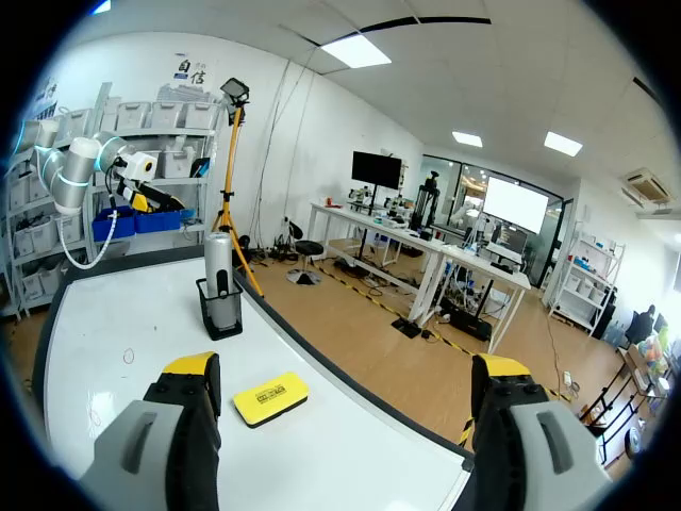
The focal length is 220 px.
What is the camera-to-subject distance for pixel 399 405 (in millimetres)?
1085

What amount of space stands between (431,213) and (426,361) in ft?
10.106

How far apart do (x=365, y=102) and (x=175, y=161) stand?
125.99 inches

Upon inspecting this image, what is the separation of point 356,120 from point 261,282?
2951 millimetres

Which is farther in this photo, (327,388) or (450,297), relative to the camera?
(450,297)

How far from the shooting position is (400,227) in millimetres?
1999

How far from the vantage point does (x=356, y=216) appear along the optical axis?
2.237 m

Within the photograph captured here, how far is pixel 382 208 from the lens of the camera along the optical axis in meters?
3.291

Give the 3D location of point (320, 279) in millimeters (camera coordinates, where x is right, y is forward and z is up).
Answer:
(-275, 2423, -203)

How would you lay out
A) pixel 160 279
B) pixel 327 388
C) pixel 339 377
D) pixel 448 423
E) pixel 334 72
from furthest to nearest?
pixel 334 72
pixel 448 423
pixel 160 279
pixel 339 377
pixel 327 388

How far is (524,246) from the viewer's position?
1560 millimetres

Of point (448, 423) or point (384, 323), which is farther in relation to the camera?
point (384, 323)

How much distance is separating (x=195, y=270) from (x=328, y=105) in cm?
310.9

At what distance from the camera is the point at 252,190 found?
2.377 metres

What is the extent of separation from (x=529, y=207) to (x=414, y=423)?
1.992m

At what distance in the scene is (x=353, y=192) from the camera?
301.4 centimetres

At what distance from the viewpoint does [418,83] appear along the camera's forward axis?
7.136 ft

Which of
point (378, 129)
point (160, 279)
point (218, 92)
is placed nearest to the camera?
point (160, 279)

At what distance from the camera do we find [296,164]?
8.891 feet

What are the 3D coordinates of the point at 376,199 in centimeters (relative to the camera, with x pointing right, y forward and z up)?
(53.5, 387.6, 108.9)

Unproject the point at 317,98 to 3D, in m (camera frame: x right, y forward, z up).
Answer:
(-0.395, 2.499, 2.245)

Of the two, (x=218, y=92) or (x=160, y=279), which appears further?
(x=218, y=92)

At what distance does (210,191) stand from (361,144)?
272.9cm
